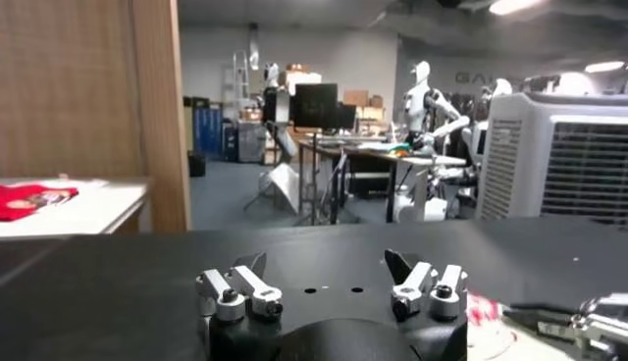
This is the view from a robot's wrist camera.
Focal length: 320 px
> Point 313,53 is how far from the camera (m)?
roughly 7.34 meters
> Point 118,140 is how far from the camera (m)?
roughly 1.30 meters
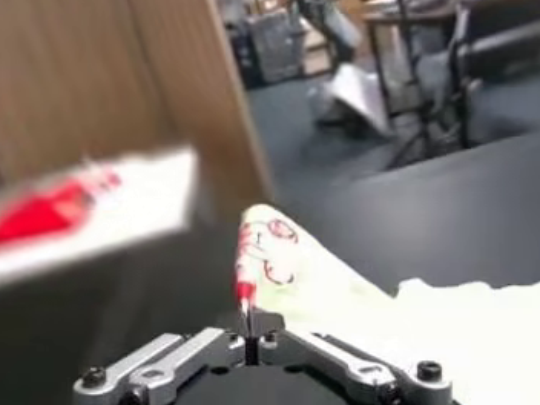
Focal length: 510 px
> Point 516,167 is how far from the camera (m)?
roughly 0.54 meters
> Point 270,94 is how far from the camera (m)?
roughly 5.74 meters
